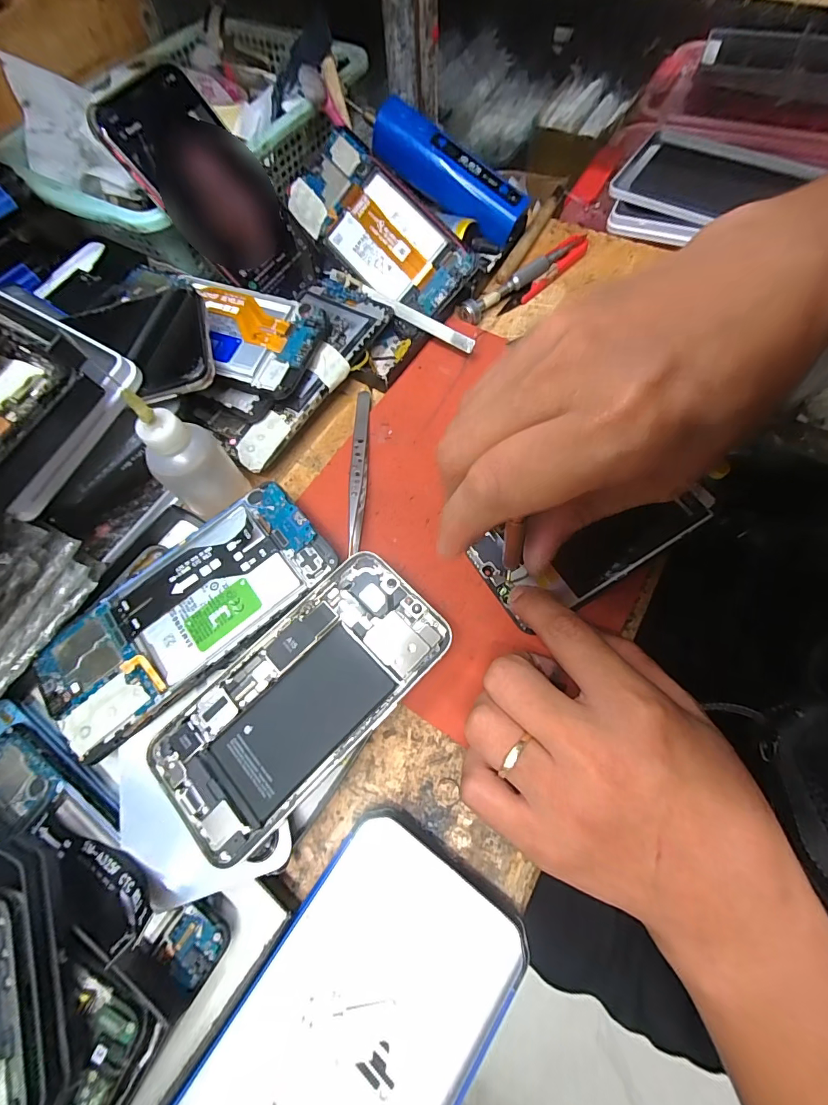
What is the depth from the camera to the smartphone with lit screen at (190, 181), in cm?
29.1
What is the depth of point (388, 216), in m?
0.31
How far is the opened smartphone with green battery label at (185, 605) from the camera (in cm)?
22.3
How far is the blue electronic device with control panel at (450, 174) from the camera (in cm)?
34.1
